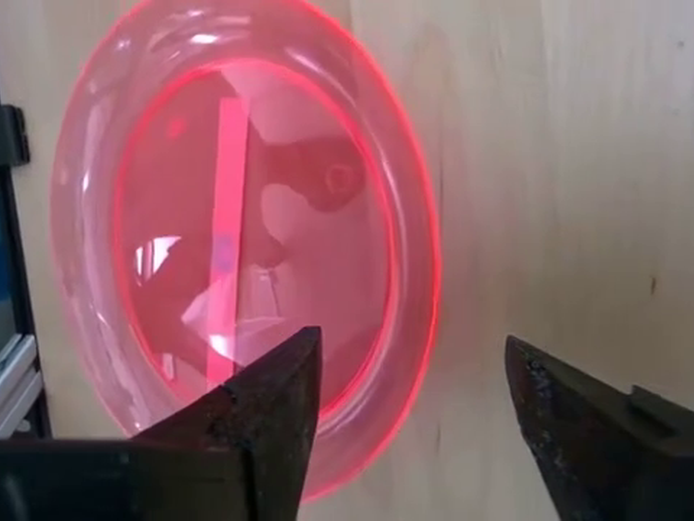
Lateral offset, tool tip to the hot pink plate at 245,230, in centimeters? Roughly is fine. 5 cm to the left, more or less.
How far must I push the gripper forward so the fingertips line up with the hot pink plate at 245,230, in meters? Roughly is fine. 0.05 m forward.
